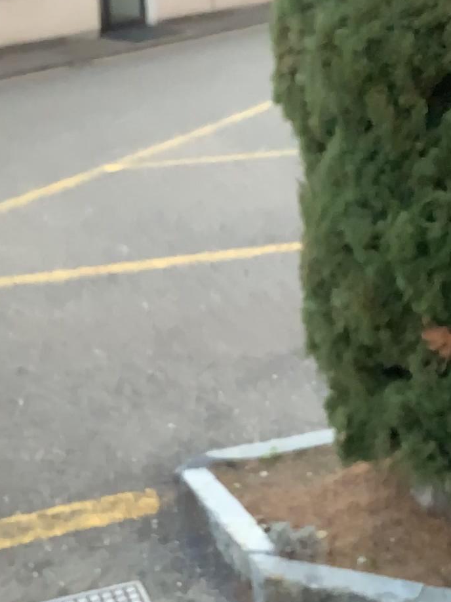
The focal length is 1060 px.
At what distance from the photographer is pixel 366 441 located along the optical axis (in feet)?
7.81

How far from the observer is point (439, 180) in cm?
197

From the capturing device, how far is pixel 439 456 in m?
2.29

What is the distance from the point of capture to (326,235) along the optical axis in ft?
7.32

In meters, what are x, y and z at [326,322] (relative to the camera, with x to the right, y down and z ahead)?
(0.23, 0.05, 2.37)

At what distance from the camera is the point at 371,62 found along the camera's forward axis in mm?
1946

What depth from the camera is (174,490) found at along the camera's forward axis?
2.96 meters

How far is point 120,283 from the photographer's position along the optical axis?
15.7 feet

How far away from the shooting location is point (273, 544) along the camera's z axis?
2.49m

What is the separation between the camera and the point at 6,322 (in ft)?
14.2
